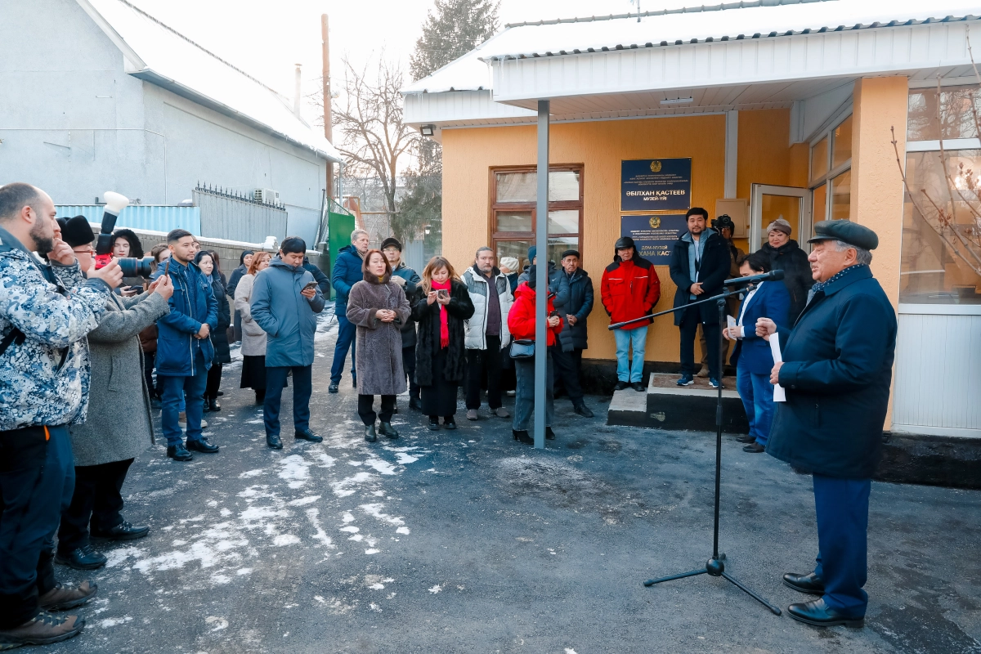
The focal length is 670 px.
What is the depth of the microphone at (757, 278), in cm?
340.0
